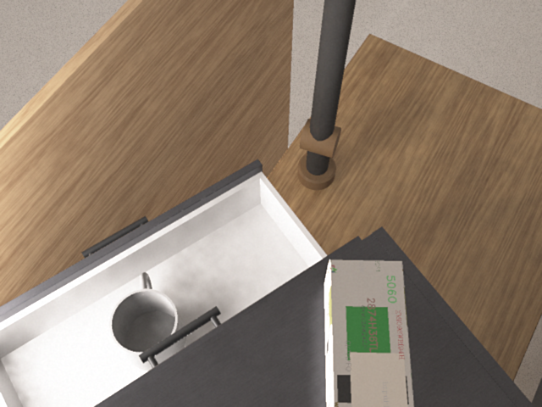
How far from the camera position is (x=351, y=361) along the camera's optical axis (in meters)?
0.569

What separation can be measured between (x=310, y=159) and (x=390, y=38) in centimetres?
147.6

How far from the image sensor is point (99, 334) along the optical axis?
0.882 meters

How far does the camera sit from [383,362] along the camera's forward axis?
56.9 centimetres

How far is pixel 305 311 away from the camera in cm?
66.2

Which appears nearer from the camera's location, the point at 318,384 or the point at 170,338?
the point at 318,384

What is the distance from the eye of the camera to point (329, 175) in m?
1.248

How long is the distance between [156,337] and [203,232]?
0.544 feet

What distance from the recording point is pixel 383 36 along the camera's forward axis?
2518 millimetres

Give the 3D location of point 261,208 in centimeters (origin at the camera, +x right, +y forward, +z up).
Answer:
(-1.5, 97.6, -0.7)

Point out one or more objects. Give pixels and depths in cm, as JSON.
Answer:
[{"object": "mug", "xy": [145, 323], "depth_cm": 88.5}]

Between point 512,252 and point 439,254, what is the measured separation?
0.140m

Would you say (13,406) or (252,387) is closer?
(252,387)

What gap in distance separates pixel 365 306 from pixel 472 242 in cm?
69.2

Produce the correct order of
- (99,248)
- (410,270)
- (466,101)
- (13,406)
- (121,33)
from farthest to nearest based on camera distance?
(466,101)
(121,33)
(99,248)
(13,406)
(410,270)

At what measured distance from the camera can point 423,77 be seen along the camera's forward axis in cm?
140.8

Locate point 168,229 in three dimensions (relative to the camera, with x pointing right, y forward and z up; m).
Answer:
(-0.141, 0.873, -0.036)

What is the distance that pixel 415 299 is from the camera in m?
0.668
